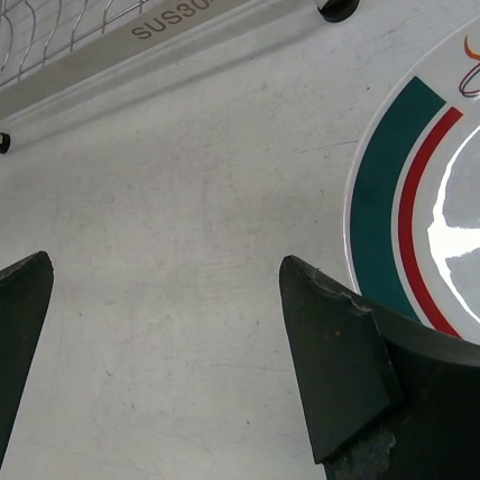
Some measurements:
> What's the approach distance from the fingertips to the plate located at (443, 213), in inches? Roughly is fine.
2 inches
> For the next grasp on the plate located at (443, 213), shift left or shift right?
Right
